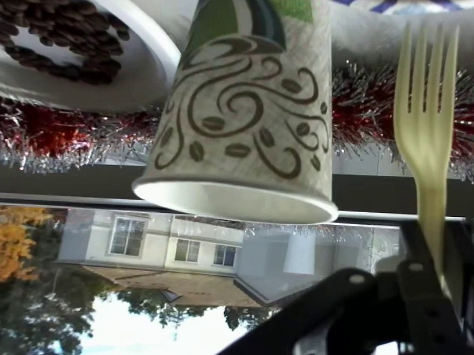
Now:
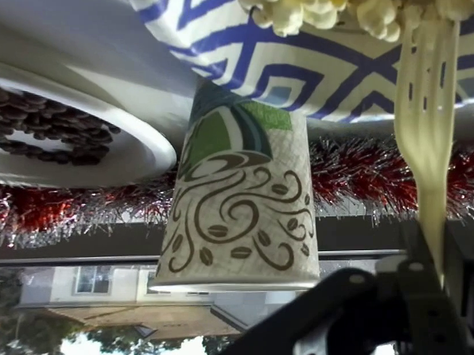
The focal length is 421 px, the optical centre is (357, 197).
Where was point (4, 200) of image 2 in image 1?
[14, 116]
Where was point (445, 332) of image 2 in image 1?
on the gripper
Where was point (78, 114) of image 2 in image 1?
[82, 9]
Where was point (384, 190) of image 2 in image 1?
hidden
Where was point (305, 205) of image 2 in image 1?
[321, 113]
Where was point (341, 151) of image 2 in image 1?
[370, 80]
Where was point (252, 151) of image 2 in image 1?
[262, 37]
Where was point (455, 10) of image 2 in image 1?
out of view
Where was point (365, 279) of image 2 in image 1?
on the gripper
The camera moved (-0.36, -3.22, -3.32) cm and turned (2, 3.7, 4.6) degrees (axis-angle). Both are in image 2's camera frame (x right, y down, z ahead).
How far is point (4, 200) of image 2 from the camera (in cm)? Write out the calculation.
Same point in image 1: (14, 116)
Lens distortion: small
Corrected for the turn = (14, 116) rotated by (-2, -3.7, -4.6) degrees = (-37, 157)
Shift in y = 157 - 200 = -43 px
Pixels from centre = 157 - 197 = -40 px
Depth = (focal length × move down - pixels from centre × move ahead) / shift = (421 × (-3.22) - (-40) × (-3.32)) / (-43) = (-1355.62 - 132.8) / (-43) = -1488.42 / (-43) = 34.6 cm
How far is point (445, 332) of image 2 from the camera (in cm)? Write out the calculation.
Same point in image 1: it moves with the camera, so can't triangulate
Depth ≈ 9.1 cm
